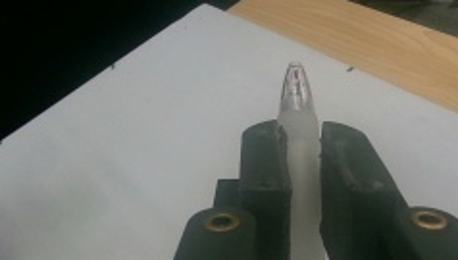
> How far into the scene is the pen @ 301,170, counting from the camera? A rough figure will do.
Approximately 10 centimetres
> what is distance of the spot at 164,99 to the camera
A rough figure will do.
Approximately 38 centimetres
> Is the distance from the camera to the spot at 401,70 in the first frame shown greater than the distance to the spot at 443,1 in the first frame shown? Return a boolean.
False
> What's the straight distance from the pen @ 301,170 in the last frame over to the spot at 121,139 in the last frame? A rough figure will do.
Approximately 29 centimetres
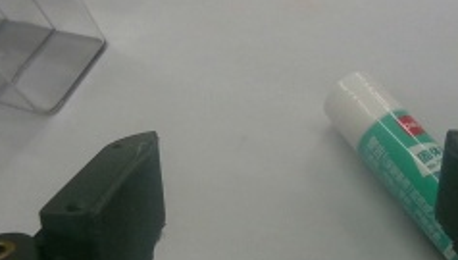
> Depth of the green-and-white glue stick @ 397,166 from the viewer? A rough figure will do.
Approximately 15 centimetres
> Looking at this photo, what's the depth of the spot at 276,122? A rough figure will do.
Approximately 20 centimetres
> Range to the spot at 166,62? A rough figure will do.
Approximately 24 centimetres
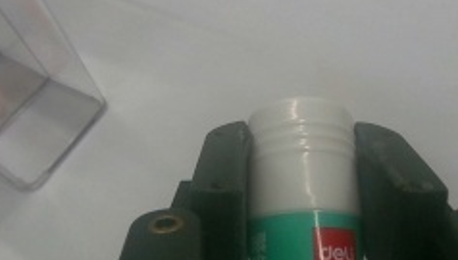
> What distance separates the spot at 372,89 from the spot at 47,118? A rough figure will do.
Approximately 15 centimetres
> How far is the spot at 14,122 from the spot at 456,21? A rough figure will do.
Approximately 23 centimetres
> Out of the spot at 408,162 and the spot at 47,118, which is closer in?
The spot at 408,162
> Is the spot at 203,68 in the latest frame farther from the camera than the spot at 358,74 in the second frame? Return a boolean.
True
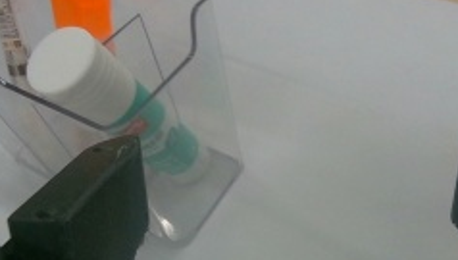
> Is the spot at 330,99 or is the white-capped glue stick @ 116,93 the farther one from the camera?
The spot at 330,99
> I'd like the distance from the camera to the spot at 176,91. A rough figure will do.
Approximately 15 centimetres
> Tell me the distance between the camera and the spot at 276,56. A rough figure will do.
Approximately 28 centimetres
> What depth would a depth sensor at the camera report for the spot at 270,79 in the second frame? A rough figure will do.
Approximately 21 centimetres
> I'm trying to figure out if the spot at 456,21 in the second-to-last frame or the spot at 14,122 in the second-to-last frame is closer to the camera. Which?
The spot at 14,122 in the second-to-last frame
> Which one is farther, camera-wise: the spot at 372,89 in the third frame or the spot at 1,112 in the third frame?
The spot at 372,89 in the third frame
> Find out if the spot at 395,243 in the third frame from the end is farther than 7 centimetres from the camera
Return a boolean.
True
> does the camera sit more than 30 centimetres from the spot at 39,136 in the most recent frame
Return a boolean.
False
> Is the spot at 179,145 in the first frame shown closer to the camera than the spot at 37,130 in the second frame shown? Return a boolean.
False
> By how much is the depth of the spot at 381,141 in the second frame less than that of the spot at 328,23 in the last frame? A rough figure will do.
14 centimetres
